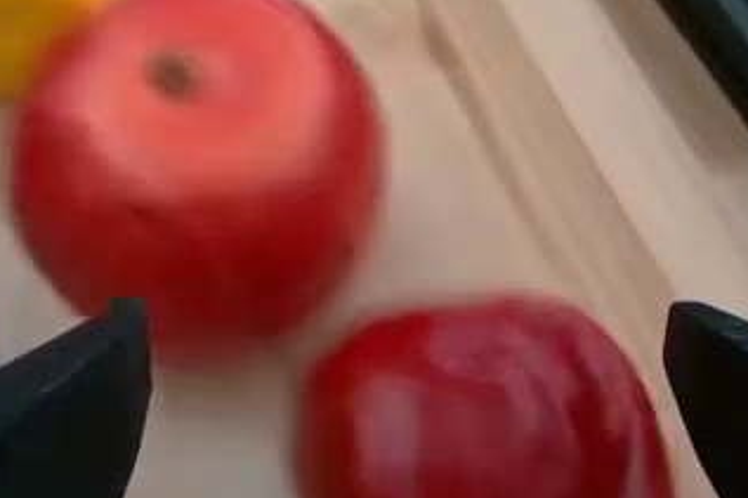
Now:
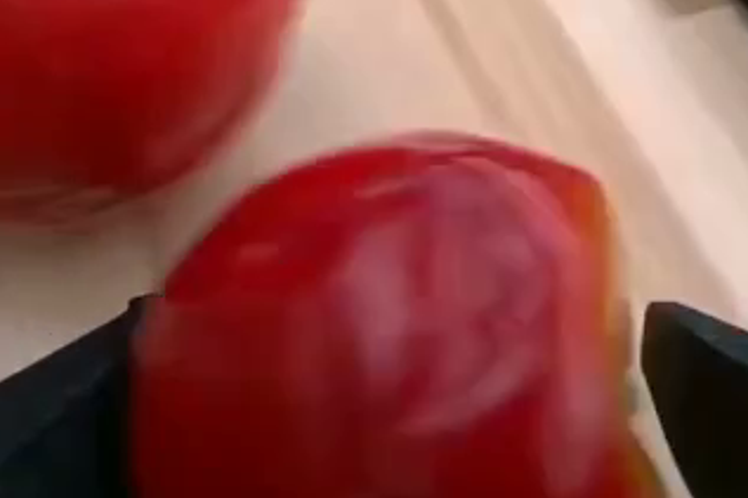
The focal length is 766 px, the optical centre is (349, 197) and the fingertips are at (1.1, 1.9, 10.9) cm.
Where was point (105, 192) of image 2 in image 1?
[252, 338]
